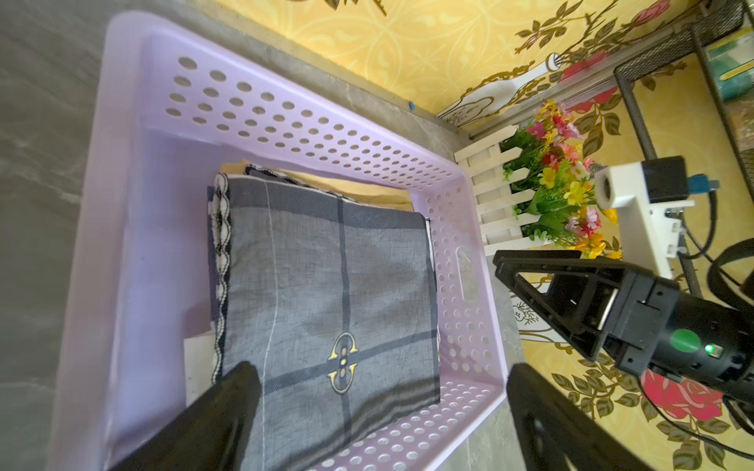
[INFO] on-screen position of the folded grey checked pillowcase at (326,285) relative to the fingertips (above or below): above
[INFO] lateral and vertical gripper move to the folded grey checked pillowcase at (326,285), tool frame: 4.1 cm left; 4.1 cm down
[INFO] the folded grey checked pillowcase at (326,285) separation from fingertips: 11.7 cm
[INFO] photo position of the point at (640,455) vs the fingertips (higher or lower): lower
